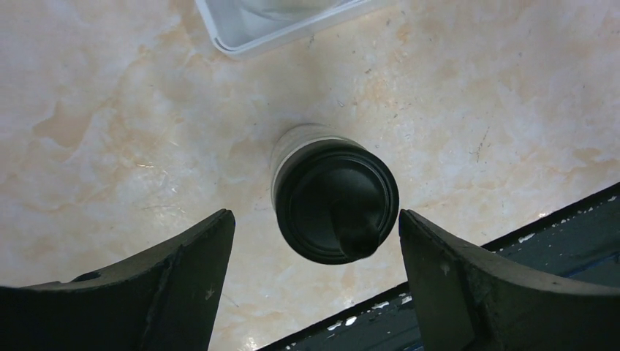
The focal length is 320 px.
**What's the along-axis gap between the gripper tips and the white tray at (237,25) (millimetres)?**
146

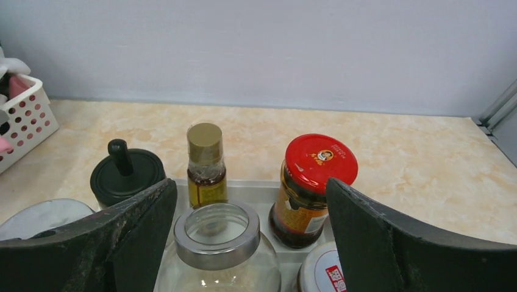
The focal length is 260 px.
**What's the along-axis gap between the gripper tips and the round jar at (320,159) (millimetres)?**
62

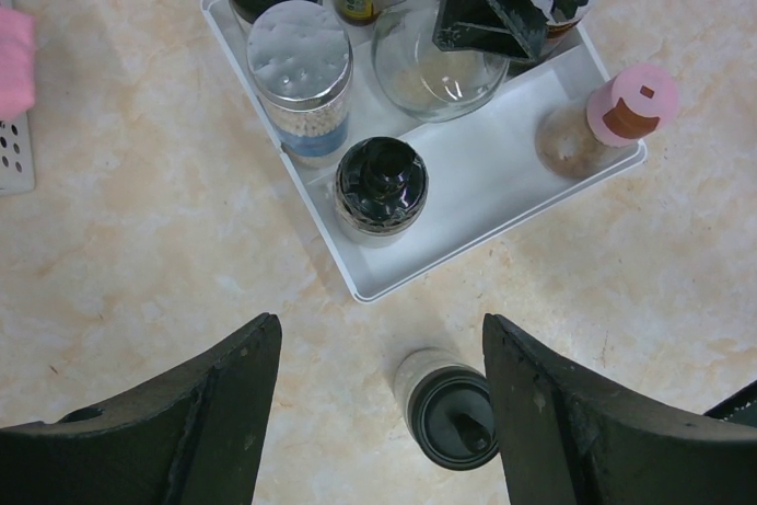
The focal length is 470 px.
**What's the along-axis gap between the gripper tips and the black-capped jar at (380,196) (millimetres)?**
138

